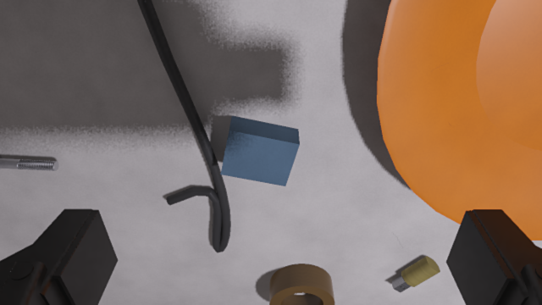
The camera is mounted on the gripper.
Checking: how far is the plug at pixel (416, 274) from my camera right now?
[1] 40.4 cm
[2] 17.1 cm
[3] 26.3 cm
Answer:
[3]
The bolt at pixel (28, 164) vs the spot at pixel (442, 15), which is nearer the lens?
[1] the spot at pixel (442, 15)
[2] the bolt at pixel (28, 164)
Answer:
[1]
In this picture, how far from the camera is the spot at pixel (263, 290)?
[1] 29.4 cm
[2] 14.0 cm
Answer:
[1]
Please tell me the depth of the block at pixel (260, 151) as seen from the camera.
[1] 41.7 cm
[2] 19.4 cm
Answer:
[2]
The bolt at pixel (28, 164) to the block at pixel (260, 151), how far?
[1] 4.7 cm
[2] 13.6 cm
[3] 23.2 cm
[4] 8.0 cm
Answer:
[2]
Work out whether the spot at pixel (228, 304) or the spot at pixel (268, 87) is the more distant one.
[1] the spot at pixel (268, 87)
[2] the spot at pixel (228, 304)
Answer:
[2]
